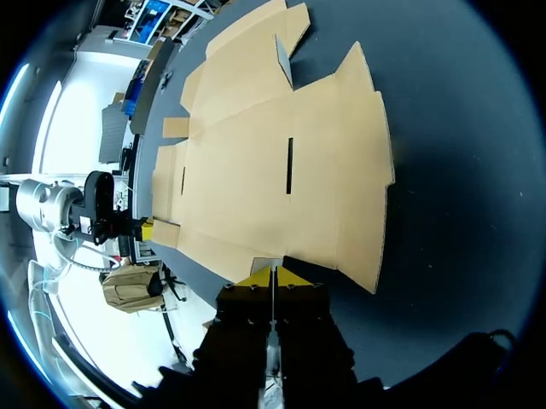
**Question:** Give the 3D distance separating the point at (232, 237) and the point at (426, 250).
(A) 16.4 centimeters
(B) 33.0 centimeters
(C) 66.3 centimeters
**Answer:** A

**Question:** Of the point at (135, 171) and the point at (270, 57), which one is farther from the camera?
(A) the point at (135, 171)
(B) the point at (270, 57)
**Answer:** A

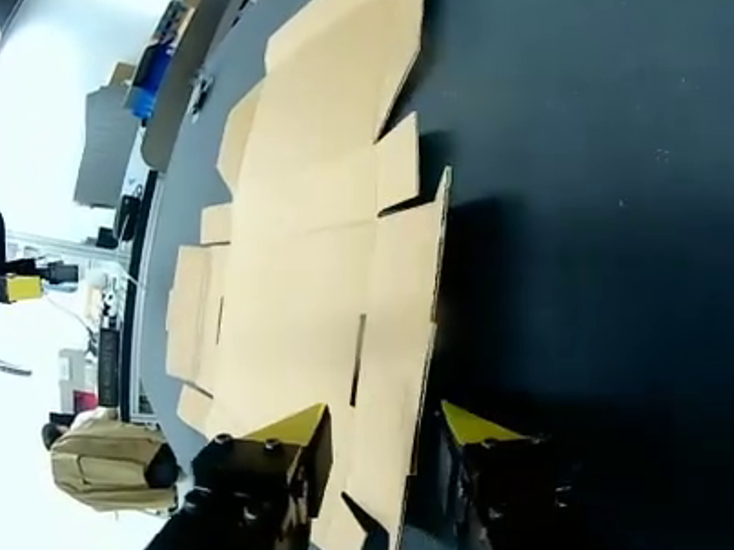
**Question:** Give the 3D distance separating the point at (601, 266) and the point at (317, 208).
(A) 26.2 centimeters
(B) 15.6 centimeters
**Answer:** B

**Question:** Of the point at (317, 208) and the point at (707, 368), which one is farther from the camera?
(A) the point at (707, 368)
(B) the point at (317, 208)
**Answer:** B

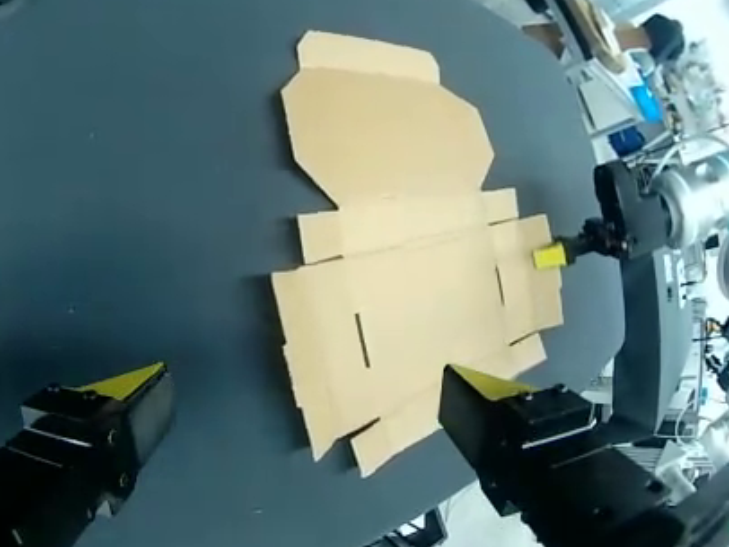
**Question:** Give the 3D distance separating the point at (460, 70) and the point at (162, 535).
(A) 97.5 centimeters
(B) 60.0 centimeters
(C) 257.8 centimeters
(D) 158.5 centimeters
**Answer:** B

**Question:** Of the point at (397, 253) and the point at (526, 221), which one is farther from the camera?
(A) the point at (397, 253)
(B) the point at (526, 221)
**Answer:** B

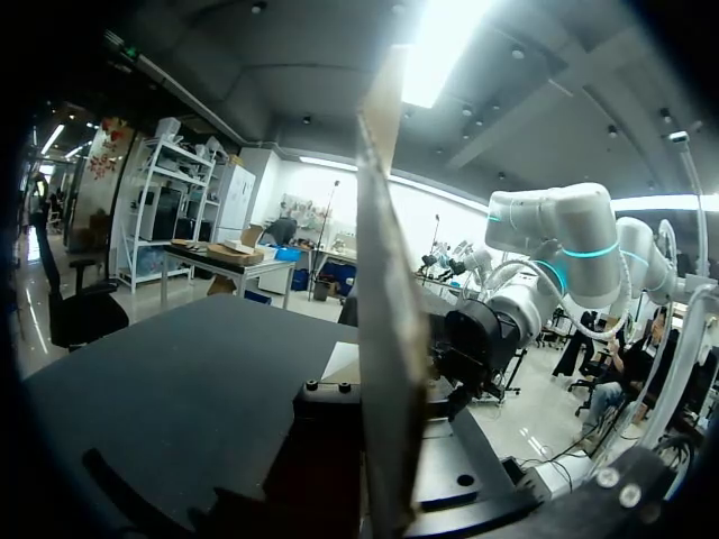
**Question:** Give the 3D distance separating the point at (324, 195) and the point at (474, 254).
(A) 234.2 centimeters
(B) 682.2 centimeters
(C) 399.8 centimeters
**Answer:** C

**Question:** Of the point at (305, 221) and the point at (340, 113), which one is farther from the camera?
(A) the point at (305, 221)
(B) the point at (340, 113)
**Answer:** A

